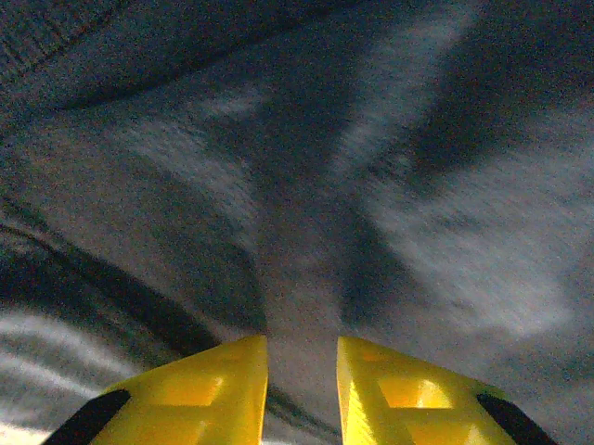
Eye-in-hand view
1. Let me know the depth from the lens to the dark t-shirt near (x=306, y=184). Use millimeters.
83 millimeters
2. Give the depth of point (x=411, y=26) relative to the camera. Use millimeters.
67 millimeters
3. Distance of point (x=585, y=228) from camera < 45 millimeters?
nope
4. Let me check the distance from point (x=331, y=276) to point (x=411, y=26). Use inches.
2.4 inches
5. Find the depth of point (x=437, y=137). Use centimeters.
7.9 centimeters
